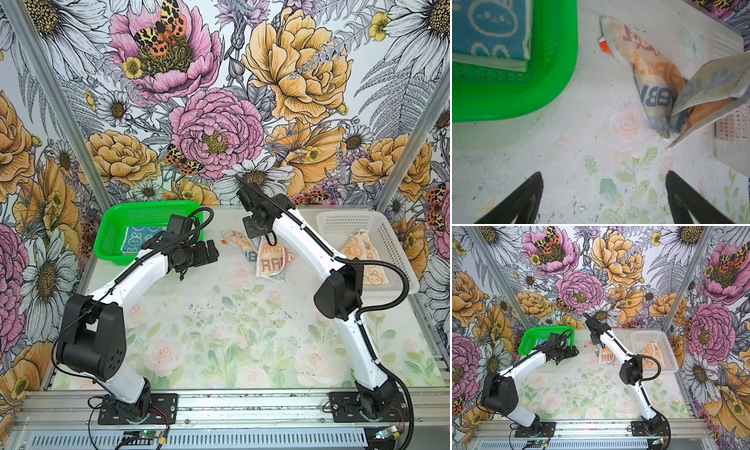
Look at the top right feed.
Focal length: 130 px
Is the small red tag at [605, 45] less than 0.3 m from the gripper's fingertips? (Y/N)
Y
